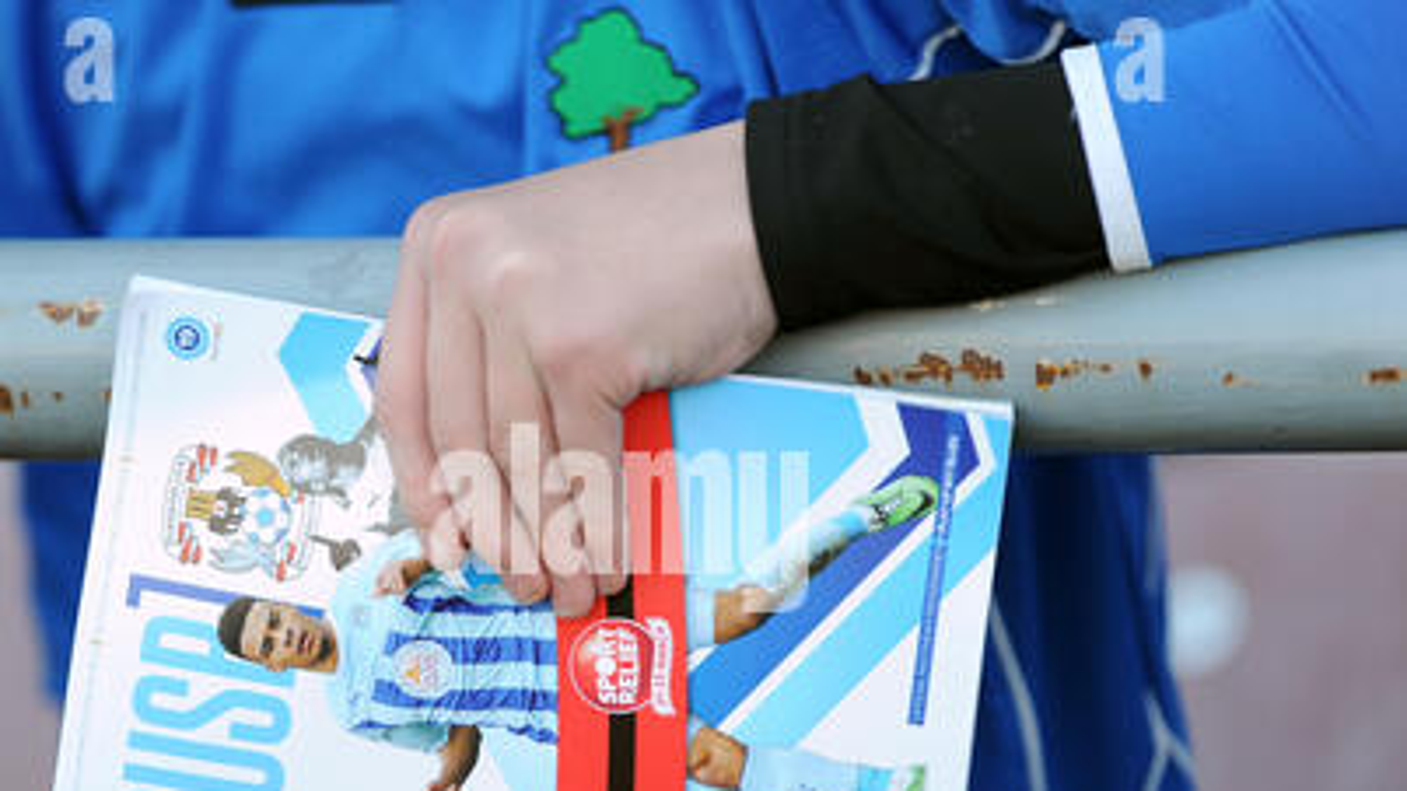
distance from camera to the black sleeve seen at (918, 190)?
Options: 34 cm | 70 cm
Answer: 70 cm
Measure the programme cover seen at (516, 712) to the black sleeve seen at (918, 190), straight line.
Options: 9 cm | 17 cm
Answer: 17 cm
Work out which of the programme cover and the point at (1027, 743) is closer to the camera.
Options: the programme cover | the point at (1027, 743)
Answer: the programme cover
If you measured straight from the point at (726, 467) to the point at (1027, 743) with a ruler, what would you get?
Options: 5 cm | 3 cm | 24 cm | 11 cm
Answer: 24 cm
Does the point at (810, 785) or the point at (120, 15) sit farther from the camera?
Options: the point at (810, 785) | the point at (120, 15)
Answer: the point at (120, 15)
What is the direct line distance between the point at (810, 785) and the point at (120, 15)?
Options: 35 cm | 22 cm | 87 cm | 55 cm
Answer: 35 cm
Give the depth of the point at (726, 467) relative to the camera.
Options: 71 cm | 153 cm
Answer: 71 cm
